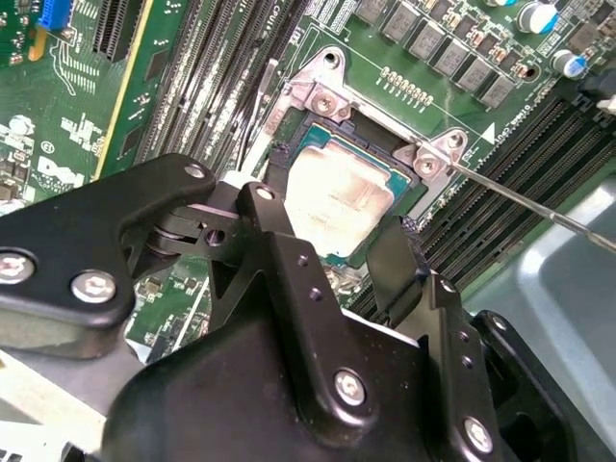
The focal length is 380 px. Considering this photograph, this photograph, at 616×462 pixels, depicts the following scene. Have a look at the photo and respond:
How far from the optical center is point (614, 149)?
0.14m

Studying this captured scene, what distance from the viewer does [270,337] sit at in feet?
0.24

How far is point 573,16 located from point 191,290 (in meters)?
0.19

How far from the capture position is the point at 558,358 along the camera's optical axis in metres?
0.14

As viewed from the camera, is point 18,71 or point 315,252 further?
point 18,71

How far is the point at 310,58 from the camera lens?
13.1 centimetres

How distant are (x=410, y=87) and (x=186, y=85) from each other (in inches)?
3.15

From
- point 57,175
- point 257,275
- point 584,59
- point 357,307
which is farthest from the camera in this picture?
point 357,307

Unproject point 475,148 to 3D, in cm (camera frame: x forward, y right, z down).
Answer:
(14.7, 6.6, -3.1)

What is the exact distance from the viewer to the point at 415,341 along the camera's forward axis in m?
0.09

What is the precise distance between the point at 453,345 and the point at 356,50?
0.10 m

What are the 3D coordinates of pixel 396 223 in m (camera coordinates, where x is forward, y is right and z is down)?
(0.147, 0.035, -0.002)

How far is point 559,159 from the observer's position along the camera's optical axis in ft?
0.48

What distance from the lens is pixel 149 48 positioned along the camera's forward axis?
0.11m

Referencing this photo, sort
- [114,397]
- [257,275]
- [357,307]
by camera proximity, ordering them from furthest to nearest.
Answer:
[357,307]
[257,275]
[114,397]

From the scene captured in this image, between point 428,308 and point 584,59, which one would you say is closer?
point 428,308

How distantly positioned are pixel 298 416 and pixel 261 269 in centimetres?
3.6

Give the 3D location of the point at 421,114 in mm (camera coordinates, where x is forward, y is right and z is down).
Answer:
(141, 42, -42)

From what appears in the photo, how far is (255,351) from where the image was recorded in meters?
0.07

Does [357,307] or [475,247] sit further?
[357,307]

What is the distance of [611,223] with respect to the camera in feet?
0.49

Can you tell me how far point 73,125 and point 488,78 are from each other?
156 millimetres
